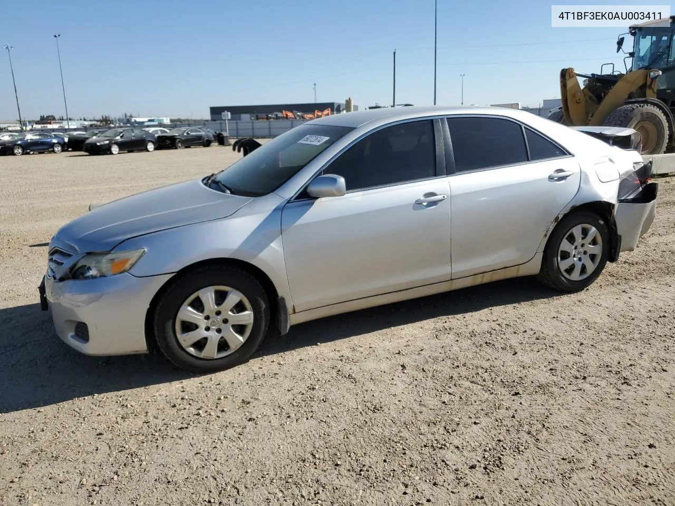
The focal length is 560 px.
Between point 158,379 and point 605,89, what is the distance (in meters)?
14.7

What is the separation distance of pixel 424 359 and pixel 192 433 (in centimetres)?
162

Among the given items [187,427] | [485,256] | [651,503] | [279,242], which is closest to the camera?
[651,503]

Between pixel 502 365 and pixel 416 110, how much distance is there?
2.16 meters

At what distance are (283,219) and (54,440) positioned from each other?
1879 millimetres

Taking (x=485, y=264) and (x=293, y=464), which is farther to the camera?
(x=485, y=264)

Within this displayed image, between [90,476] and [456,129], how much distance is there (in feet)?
11.5

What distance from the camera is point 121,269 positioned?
3.50 meters

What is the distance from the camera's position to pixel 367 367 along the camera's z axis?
380 cm

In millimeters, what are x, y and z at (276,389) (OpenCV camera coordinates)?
(-390, 864, 3562)

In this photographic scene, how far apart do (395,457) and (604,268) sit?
12.5 ft

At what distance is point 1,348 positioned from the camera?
423cm

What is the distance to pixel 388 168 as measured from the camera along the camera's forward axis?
424cm

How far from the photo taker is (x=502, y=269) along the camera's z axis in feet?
15.3

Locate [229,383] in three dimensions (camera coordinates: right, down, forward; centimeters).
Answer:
(-70, 85, 367)

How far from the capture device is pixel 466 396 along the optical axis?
3367 mm

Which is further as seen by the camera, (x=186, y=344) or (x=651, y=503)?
(x=186, y=344)

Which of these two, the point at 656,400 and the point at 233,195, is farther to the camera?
the point at 233,195

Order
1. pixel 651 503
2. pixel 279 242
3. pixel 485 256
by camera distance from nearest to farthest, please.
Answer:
pixel 651 503 < pixel 279 242 < pixel 485 256

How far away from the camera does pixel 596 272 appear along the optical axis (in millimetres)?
5016

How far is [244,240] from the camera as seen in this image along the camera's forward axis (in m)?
3.70

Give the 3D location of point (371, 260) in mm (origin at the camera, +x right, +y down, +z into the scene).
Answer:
(247, 52, 4074)

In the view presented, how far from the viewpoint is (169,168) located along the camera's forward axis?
19344 millimetres
